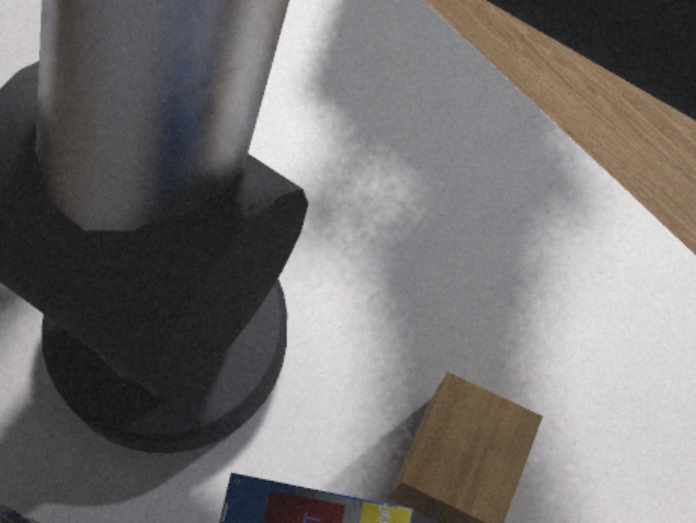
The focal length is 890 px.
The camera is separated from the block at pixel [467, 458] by 46.1 centimeters.
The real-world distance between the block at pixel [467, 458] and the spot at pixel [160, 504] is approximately 17.2 centimeters.
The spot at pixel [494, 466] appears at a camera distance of 46.1 centimeters.
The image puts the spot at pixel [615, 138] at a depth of 166.2 centimeters.
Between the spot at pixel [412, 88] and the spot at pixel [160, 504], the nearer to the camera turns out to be the spot at pixel [160, 504].
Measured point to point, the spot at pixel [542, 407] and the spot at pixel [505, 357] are 3.6 centimeters apart.
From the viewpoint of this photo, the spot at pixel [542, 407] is 53.4 centimeters away.
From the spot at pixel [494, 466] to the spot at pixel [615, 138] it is 131.7 centimeters.
